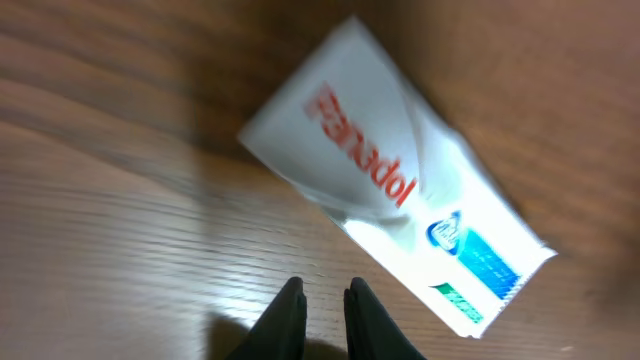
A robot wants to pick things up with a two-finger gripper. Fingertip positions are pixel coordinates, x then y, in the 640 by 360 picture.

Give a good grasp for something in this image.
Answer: [[342, 260], [466, 127]]

